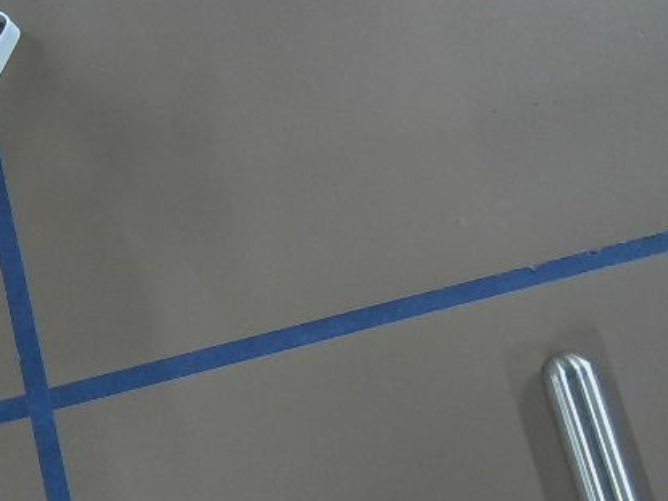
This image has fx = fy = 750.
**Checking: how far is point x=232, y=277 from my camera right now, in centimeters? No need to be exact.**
34 centimeters

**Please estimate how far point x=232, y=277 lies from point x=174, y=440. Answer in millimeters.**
76 millimeters

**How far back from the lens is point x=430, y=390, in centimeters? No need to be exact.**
34 centimeters

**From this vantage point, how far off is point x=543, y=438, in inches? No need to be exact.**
13 inches

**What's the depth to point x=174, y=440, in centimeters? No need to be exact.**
33 centimeters

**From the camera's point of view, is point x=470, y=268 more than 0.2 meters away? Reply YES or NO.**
YES

